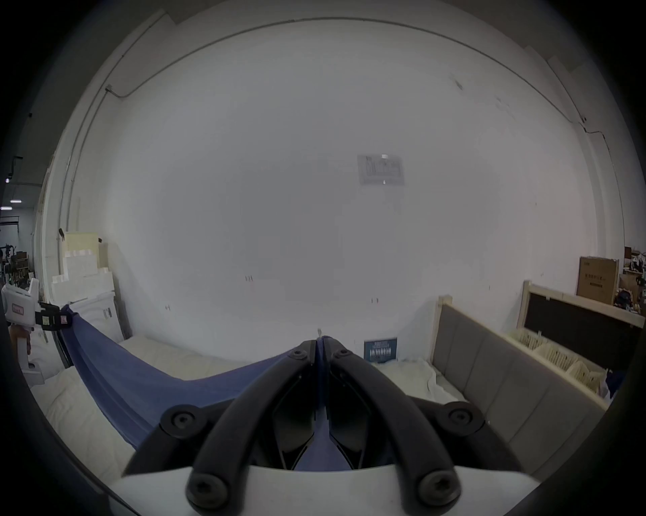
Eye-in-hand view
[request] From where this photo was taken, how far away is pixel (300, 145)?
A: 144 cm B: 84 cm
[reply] B
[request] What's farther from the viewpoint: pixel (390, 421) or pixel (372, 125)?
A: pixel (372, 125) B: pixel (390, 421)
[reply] A
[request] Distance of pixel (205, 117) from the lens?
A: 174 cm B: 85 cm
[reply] B
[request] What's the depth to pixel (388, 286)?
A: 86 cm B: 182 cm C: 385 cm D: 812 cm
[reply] A
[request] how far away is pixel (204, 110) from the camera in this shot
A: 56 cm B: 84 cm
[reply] B
